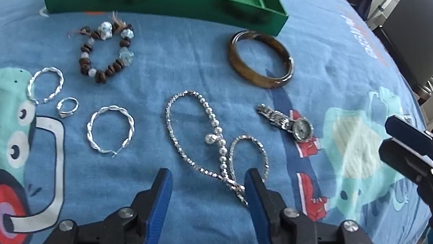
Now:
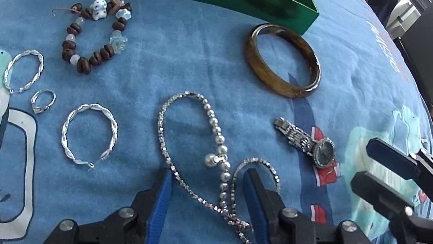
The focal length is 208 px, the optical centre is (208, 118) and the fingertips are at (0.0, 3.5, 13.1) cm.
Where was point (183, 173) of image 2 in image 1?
[190, 151]
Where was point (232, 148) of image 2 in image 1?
[225, 129]
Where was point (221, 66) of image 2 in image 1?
[210, 69]
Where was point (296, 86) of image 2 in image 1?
[272, 78]
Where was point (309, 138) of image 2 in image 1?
[287, 118]
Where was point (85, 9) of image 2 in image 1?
[94, 31]
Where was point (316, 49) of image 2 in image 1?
[290, 47]
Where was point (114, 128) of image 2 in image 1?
[131, 123]
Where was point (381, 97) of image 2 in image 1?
[356, 81]
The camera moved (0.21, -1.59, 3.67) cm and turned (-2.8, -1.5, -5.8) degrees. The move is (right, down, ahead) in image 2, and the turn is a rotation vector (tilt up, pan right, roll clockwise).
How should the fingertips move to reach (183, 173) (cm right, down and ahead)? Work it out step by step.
Same point in image 1: (190, 151)
Lens distortion: small
Corrected for the turn = (190, 151) rotated by (2.8, 1.5, 5.8) degrees = (193, 139)
Parallax in y = 139 - 173 = -34 px
Pixels from centre = 139 - 118 = 21 px
Depth = (focal length × move down - pixels from centre × move ahead) / parallax = (208 × (-1.59) - 21 × 3.67) / (-34) = (-330.72 - 77.07) / (-34) = -407.79 / (-34) = 12.0 cm
Right of the camera = (x - centre x) × depth / focal length = (183 - 208) × 12.0 / 208 = -1.4 cm
Down from the camera = (y - centre y) × depth / focal length = (173 - 118) × 12.0 / 208 = 3.2 cm
From the fingertips = (right, down, depth) - fingertips = (-1.4, 3.2, 12.0) - (0.0, 3.5, 13.1) = (-1.4, -0.3, -1.1) cm
If I closed now, would that point be between the fingertips? yes
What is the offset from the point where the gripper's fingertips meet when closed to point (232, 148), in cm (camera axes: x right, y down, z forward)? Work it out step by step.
Same point in image 1: (225, 129)
Lens distortion: small
Corrected for the turn = (225, 129) rotated by (2.8, 1.5, 5.8) degrees = (230, 121)
Parallax in y = 121 - 148 = -27 px
Pixels from centre = 121 - 118 = 3 px
Depth = (focal length × move down - pixels from centre × move ahead) / parallax = (208 × (-1.59) - 3 × 3.67) / (-27) = (-330.72 - 11.01) / (-27) = -341.73 / (-27) = 12.7 cm
Right of the camera = (x - centre x) × depth / focal length = (232 - 208) × 12.7 / 208 = 1.5 cm
Down from the camera = (y - centre y) × depth / focal length = (148 - 118) × 12.7 / 208 = 1.8 cm
From the fingertips = (right, down, depth) - fingertips = (1.5, 1.8, 12.7) - (0.0, 3.5, 13.1) = (1.5, -1.7, -0.4) cm
If I closed now, would that point be between the fingertips? maybe
